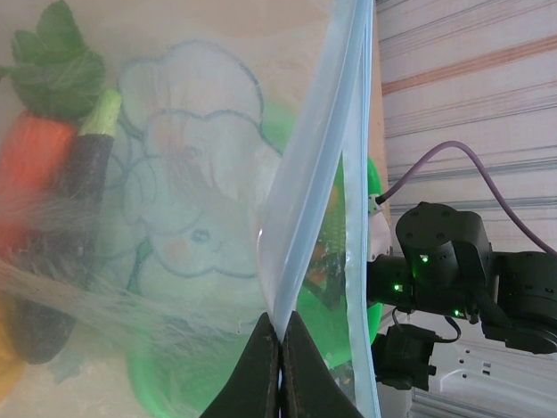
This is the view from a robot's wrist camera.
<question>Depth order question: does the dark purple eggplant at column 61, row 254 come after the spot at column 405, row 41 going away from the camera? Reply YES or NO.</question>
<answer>NO.</answer>
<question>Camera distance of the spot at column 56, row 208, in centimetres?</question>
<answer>19.3 centimetres.</answer>
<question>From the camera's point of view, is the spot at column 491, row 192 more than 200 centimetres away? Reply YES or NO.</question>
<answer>NO.</answer>
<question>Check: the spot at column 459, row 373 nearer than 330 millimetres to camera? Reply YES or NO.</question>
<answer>NO.</answer>
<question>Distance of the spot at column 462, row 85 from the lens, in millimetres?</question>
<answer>748 millimetres.</answer>
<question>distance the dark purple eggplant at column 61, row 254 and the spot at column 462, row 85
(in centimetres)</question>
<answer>81.5 centimetres.</answer>
